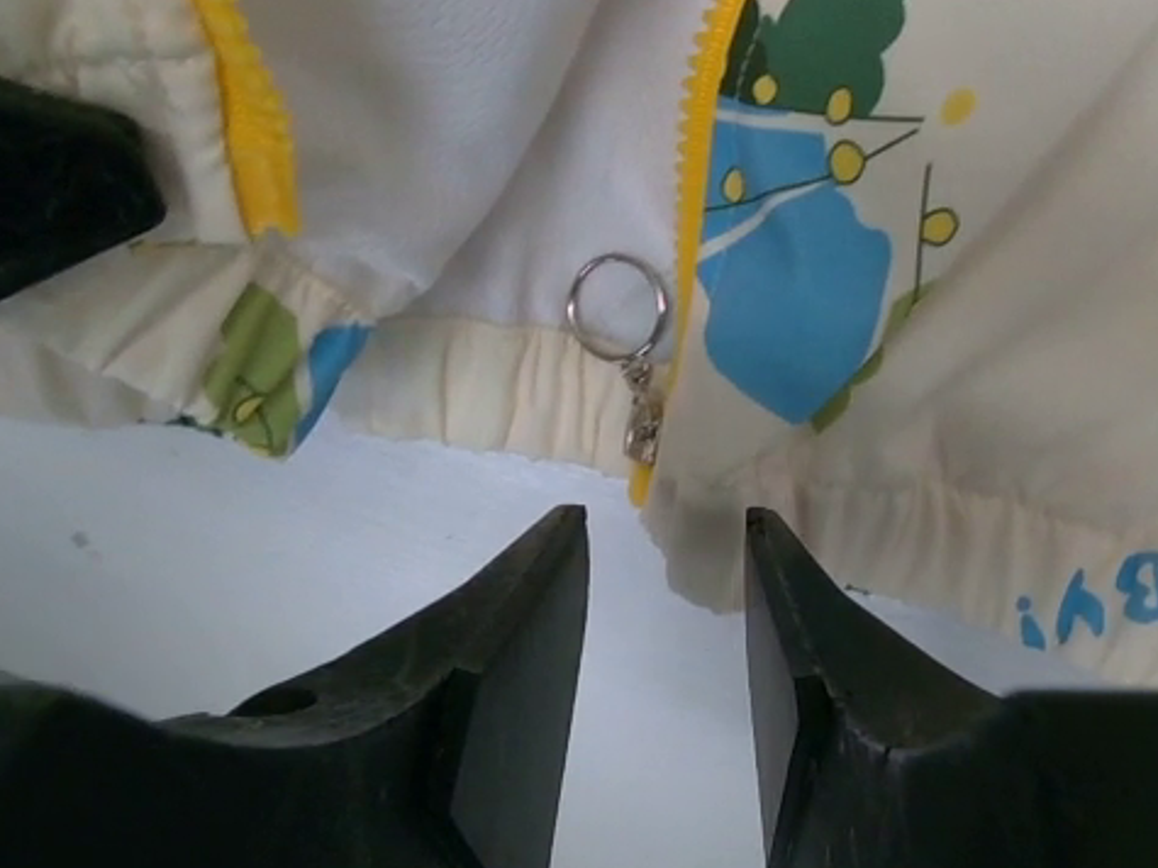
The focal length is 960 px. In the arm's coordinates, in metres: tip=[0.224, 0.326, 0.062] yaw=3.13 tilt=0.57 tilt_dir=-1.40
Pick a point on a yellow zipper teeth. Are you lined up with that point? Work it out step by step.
Yellow zipper teeth: at (708, 64)
Spot straight below the gripper: (683, 477)
Gap right in the picture: about 0.004 m
Gap up in the picture: about 0.069 m
Picture right, in the arm's axes = (cos(yaw), sin(yaw)) = (cos(3.13), sin(3.13)) = (-1.000, 0.012)
Picture up, in the arm's axes = (-sin(yaw), cos(yaw)) = (-0.012, -1.000)
Move = gap right * picture right + gap up * picture up = 0.004 * (-1.000, 0.012) + 0.069 * (-0.012, -1.000) = (-0.005, -0.069) m
New position = tip + move = (0.224, 0.326) + (-0.005, -0.069) = (0.219, 0.257) m
Distance to move = sqrt((-0.005)^2 + (-0.069)^2) = 0.069 m
Lined up (within 0.02 m)? 0.069 >= 0.02, so no
